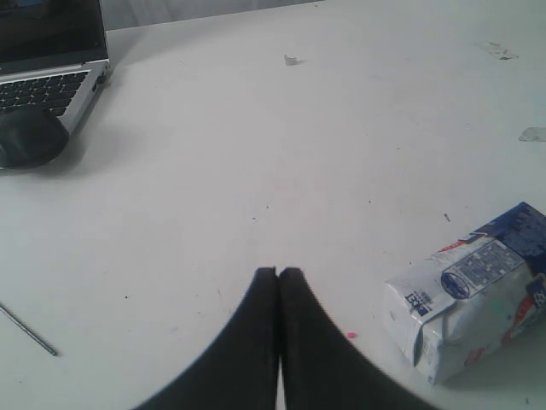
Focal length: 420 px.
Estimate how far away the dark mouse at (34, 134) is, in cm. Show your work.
Actual size ≈ 6.0 cm
Edge pixels: (34, 107), (34, 166)
Size in pixels = 166 - 107 = 59 px
Depth = focal length × actual size / size in pixels = 420 × 6.0 / 59 = 42.7 cm
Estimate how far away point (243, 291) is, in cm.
27.5
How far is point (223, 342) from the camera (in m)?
0.079
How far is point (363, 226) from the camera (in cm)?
30.2
